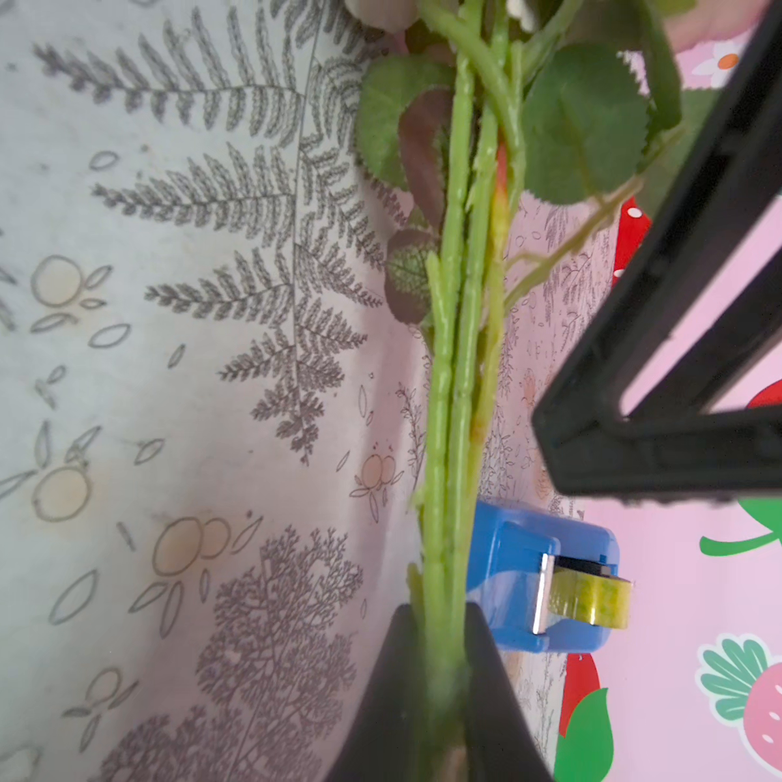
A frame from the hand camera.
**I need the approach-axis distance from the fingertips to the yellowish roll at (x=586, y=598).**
7 centimeters

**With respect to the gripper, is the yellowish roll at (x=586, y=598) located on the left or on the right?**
right

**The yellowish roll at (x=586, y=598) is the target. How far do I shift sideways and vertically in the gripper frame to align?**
6 centimeters to the right, 7 centimeters down

